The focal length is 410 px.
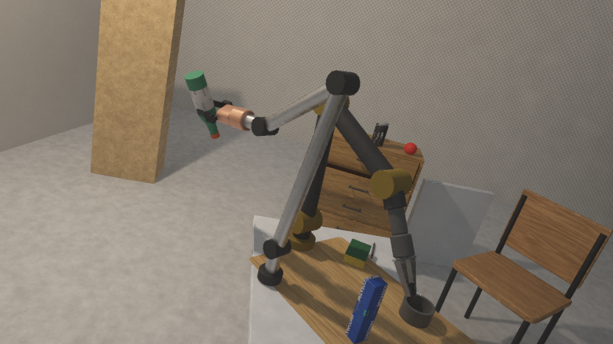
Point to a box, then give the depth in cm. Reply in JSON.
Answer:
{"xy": [366, 309], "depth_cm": 100.6}

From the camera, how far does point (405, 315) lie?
46.24 inches

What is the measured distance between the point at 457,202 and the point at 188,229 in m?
1.767

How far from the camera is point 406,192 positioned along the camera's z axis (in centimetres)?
115.3

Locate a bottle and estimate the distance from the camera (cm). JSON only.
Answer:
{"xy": [202, 98], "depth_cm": 127.3}

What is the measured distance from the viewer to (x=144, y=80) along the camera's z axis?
2.721 meters

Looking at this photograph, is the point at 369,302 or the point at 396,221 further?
the point at 396,221

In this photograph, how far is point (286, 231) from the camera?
1.111 m

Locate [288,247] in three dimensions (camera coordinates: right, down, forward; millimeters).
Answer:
(-52, 212, 1155)

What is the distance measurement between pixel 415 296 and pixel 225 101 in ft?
2.751

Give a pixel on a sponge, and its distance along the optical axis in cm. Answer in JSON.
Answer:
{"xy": [357, 253], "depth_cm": 138.3}

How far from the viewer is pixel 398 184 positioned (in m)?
1.109

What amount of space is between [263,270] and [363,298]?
1.007 feet

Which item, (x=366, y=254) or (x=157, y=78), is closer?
(x=366, y=254)

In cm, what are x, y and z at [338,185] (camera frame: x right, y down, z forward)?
(19.1, 8.0, 242.9)

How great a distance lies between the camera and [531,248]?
214.9cm

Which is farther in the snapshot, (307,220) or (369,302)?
(307,220)

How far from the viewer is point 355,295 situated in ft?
4.039

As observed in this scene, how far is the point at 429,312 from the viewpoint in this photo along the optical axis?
1204 millimetres

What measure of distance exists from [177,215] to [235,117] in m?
1.701
